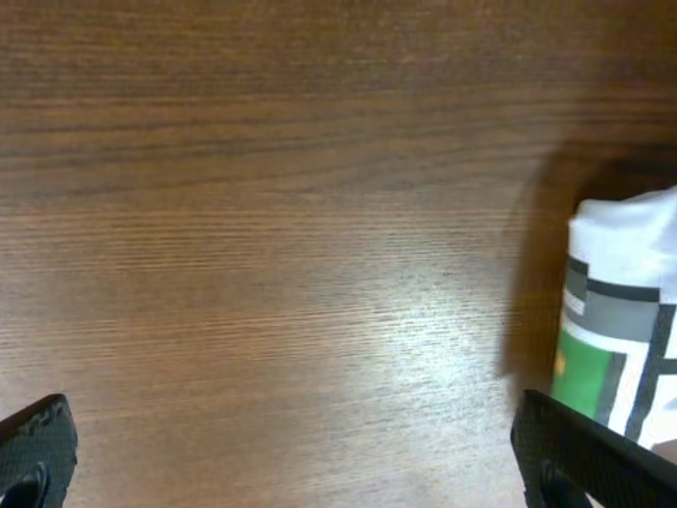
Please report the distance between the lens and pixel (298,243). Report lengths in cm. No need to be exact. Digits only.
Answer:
18
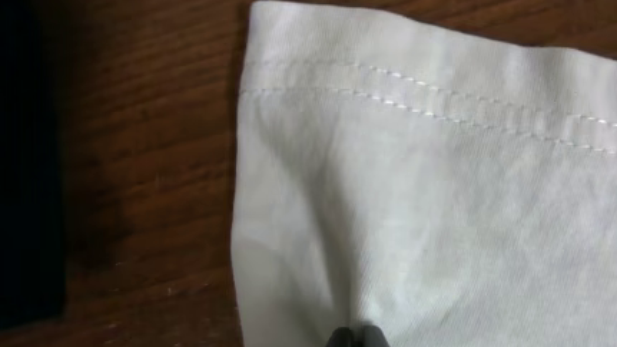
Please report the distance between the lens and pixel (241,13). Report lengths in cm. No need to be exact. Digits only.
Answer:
12
